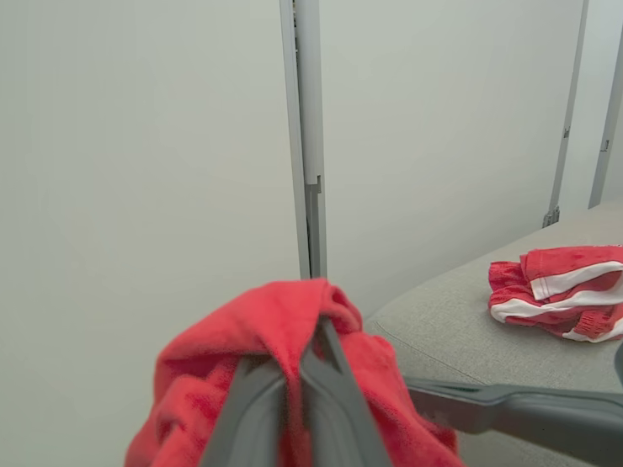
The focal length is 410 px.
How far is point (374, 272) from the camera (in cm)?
98.1
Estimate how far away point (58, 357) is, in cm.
59.4
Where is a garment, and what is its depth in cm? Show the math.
Pixel: (560, 291)
Endpoints: (561, 247), (561, 336)
Apparent size = 336 − 247 = 89 px
Actual size ≈ 10.5 cm
Depth = focal length × actual size / apparent size = 410 × 10.5 / 89 = 48.4 cm
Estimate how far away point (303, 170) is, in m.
0.787
